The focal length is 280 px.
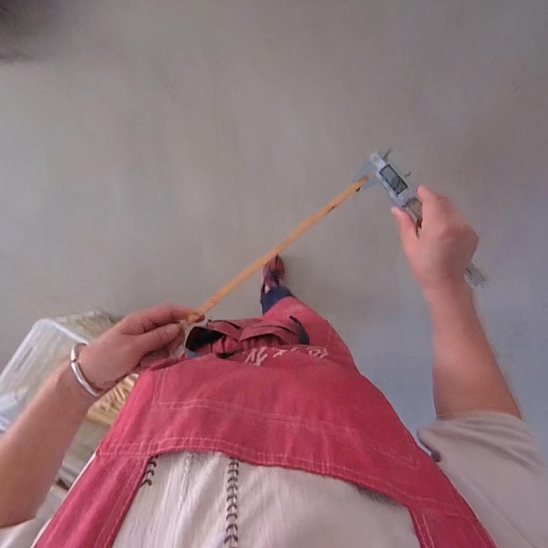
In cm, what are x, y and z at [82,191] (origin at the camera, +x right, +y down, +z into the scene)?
(-94.4, -40.7, 139.4)

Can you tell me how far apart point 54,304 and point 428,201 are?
173.8cm

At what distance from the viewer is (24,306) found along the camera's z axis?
4.609ft

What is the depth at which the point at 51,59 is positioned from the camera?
4.676 ft

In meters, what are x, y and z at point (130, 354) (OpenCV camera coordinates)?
(-0.175, 0.098, 0.345)

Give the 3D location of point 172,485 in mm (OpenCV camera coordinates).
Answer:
(-69, 143, 190)

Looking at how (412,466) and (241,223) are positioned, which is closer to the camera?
(412,466)

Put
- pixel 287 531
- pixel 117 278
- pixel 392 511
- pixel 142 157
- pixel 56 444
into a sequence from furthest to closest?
1. pixel 117 278
2. pixel 142 157
3. pixel 56 444
4. pixel 392 511
5. pixel 287 531

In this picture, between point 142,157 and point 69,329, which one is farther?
point 142,157

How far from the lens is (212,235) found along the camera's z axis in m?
1.402

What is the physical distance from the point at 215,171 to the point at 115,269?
78.4 cm

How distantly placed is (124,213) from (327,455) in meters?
1.612

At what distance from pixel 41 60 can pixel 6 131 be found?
1.315 ft

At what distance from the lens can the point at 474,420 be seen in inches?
12.98

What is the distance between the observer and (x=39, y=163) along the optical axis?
1553 millimetres

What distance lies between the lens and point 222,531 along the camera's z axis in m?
0.158

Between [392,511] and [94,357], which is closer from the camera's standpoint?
[392,511]

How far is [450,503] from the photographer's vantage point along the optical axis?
19.5 centimetres

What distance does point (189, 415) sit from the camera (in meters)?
0.227

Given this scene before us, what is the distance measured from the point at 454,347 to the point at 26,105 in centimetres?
209.4

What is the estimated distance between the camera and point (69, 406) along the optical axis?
1.085 feet

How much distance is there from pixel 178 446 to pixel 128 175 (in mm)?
1502

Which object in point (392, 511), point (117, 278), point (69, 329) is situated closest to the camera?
point (392, 511)
